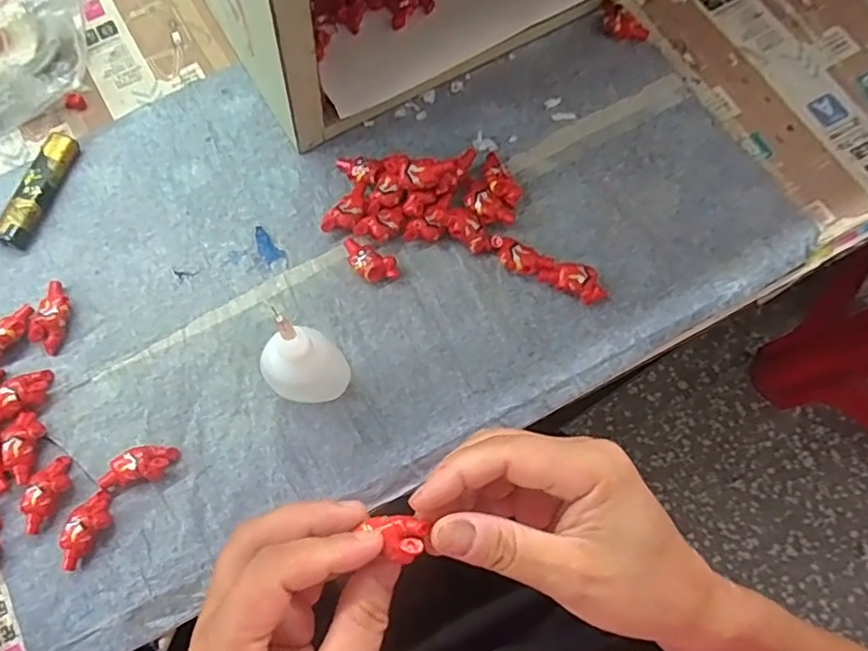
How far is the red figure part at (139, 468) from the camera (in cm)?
32.5
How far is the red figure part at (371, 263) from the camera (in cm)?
35.4
